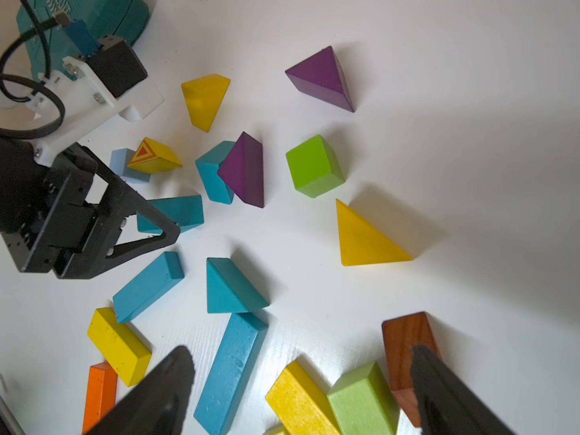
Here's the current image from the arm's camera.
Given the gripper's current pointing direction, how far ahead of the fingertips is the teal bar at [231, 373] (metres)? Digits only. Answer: 0.072
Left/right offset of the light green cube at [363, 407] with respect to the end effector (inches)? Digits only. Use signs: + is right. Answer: 1.5
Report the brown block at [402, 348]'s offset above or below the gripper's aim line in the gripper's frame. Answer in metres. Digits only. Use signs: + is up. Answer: -0.054
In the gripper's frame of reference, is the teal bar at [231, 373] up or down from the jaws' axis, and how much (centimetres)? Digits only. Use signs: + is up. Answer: -11.3
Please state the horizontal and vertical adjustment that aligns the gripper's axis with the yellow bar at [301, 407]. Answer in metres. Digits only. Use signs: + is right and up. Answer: 0.002, -0.107
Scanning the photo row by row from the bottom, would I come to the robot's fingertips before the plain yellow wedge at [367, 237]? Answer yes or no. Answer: yes
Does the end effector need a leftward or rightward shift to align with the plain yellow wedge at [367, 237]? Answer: right
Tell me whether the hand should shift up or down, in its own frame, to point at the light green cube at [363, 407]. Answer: down
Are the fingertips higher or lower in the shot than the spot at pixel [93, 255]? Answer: lower
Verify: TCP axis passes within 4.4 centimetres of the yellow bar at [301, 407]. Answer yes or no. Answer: no
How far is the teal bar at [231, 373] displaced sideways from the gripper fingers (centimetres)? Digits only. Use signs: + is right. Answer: -5.3
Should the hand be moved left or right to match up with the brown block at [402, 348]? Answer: right
